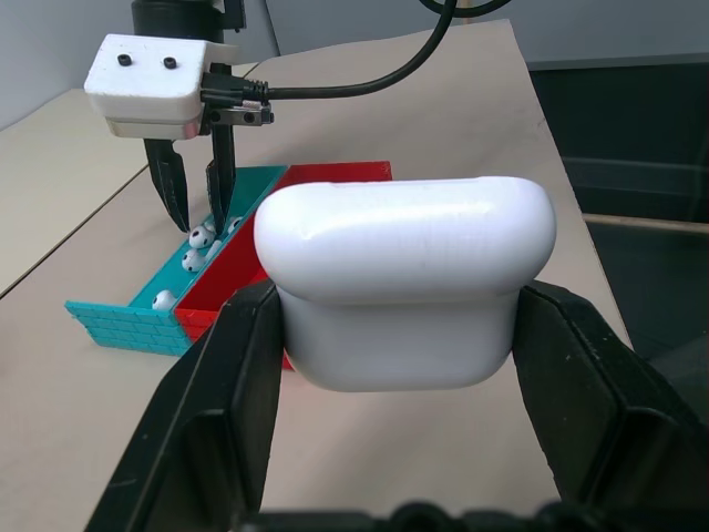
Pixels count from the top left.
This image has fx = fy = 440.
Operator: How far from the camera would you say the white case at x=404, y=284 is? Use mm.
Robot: 74 mm.
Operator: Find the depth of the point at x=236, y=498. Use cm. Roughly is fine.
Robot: 7 cm.
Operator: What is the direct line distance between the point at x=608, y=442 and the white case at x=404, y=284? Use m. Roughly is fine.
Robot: 0.04 m.
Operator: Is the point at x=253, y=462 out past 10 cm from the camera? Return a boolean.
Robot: False
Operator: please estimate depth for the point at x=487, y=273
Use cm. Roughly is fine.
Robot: 7 cm.
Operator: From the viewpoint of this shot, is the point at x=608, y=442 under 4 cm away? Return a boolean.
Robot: False
